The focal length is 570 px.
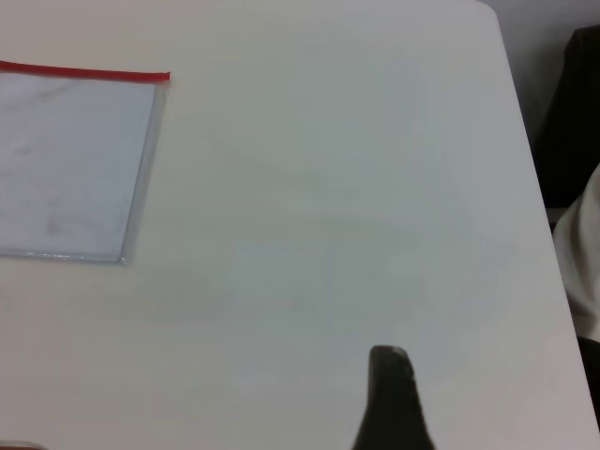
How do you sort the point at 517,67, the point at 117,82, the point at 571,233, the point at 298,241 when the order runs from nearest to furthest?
the point at 298,241
the point at 117,82
the point at 571,233
the point at 517,67

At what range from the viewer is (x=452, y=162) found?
60.7 cm

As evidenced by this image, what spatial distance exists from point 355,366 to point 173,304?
0.166 metres

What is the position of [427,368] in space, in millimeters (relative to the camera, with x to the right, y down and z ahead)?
(113, 118, 485)

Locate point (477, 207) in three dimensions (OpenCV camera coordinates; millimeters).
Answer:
(184, -22, 578)

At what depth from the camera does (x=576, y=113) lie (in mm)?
981

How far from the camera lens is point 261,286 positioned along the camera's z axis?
51.5cm

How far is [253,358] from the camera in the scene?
48.0cm

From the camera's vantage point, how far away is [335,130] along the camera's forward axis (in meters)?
0.619

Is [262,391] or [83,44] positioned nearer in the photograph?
[262,391]

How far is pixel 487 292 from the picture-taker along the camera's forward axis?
52.8 cm

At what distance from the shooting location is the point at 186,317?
1.623 ft

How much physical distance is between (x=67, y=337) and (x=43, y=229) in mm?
111

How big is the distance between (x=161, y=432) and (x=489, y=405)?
265mm

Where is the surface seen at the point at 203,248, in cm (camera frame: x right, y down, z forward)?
(-8.5, 1.8, 53.1)

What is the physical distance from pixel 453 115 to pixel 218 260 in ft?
1.034

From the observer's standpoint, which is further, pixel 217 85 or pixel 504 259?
pixel 217 85

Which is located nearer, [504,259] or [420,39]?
[504,259]

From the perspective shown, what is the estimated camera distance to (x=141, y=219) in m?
0.543

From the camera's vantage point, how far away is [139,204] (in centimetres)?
55.2

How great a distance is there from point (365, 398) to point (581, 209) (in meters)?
0.495

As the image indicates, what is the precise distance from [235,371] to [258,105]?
300 millimetres

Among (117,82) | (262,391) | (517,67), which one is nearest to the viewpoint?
(262,391)
